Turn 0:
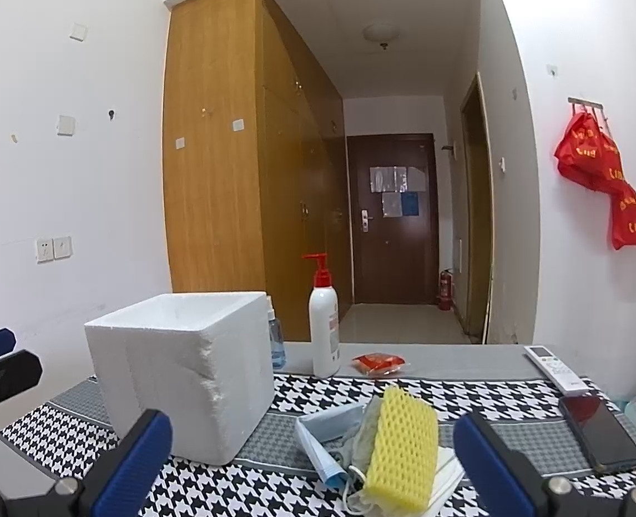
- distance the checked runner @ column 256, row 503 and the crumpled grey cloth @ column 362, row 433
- 4.8 inches.
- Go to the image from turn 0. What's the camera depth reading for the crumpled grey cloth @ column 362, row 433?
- 11.2 inches.
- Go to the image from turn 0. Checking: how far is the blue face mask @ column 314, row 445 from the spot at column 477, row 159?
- 112.5 inches.
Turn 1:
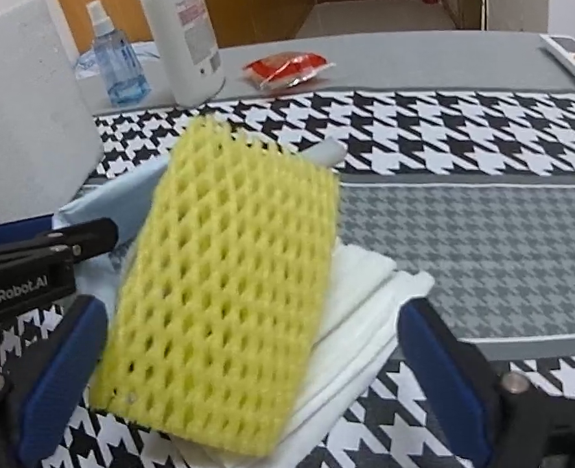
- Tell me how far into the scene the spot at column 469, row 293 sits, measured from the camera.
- 6.8 inches.
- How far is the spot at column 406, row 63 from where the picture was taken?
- 14.1 inches.
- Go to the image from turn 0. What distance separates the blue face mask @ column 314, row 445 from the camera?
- 11.4 inches.
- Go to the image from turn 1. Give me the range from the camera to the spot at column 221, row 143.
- 5.6 inches.
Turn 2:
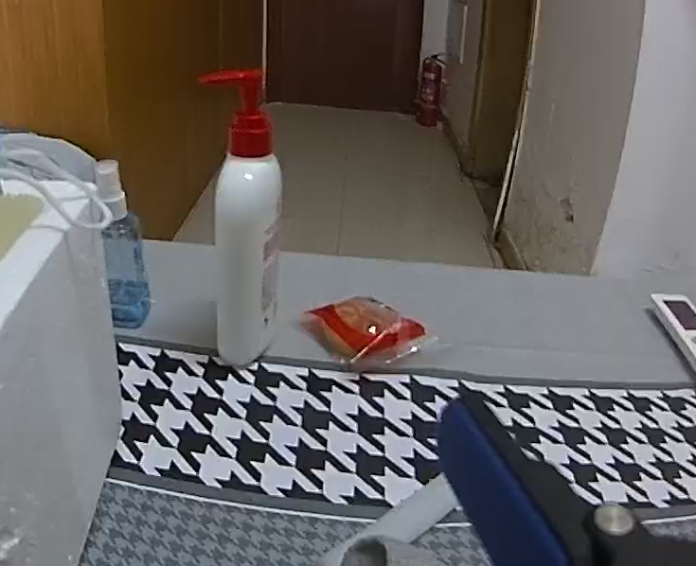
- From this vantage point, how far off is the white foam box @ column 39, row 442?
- 7.8 inches.
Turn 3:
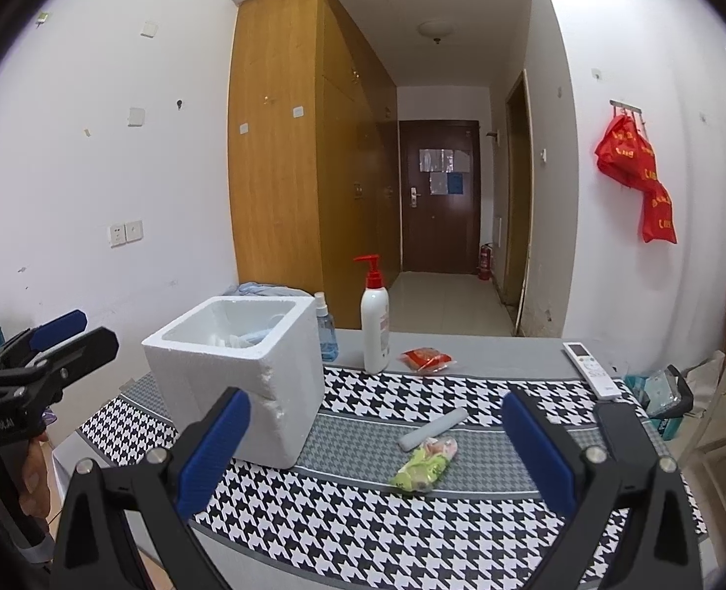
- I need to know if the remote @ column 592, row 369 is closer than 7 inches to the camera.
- No.
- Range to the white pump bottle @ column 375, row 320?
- 19.0 inches.
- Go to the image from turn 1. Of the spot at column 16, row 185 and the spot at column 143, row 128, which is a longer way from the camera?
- The spot at column 143, row 128.
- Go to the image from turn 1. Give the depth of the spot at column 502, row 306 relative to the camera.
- 6.4 inches.
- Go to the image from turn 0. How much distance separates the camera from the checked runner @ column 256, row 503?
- 10.0 inches.
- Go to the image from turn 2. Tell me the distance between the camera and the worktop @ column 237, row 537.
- 11.2 inches.
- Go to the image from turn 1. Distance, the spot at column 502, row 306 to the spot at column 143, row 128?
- 13.2 inches.
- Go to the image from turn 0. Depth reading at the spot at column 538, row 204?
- 48.2 inches.
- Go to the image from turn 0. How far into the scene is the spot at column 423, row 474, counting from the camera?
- 9.2 inches.
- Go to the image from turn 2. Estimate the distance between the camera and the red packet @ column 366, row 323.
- 16.8 inches.
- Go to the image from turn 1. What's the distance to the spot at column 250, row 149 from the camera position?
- 5.7 inches.
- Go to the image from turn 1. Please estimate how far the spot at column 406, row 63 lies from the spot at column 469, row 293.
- 10.7 inches.
